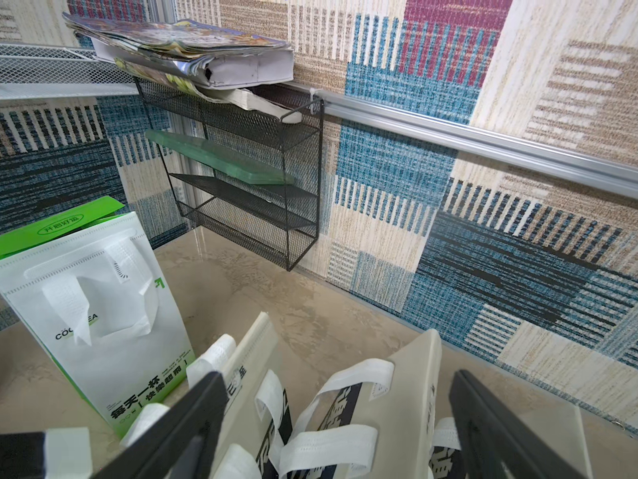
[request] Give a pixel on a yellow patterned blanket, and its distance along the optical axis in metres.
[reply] This image doesn't seem to have a yellow patterned blanket in it.
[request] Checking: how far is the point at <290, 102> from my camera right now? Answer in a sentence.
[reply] The depth of the point at <290, 102> is 0.491 m.
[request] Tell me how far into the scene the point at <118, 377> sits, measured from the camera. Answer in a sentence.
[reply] The distance between the camera and the point at <118, 377> comes out to 0.360 m.
